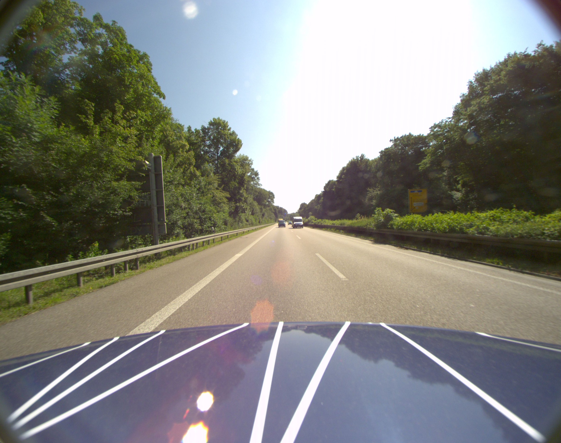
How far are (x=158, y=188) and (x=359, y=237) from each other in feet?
47.0

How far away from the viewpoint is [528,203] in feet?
63.3

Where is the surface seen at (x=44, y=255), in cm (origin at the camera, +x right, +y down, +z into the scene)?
(-709, 96, 589)

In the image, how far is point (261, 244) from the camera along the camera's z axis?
46.7ft

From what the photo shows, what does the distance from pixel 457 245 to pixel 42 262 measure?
47.4 ft

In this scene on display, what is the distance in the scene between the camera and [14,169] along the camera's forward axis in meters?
5.34

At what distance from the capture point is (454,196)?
1152 inches

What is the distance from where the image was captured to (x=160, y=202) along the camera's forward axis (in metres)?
8.81

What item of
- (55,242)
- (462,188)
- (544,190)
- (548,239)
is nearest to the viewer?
(548,239)

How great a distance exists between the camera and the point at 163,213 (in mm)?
8851

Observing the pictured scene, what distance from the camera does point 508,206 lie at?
21070 millimetres

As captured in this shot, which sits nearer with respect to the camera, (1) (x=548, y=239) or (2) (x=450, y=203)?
(1) (x=548, y=239)

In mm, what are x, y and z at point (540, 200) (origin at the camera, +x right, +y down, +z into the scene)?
(23975, -2138, 18202)

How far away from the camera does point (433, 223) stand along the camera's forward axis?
9.07 m

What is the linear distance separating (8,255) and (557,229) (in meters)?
14.9

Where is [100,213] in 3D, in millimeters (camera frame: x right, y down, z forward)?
(-6017, -339, 6547)

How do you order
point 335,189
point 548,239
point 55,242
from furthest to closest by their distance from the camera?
point 335,189, point 55,242, point 548,239

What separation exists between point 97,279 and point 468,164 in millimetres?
38304

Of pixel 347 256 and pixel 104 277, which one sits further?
pixel 347 256

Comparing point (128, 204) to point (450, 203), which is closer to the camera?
point (128, 204)

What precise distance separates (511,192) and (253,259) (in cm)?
3058

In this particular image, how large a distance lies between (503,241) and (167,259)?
486 inches

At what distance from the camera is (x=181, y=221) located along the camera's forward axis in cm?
1279
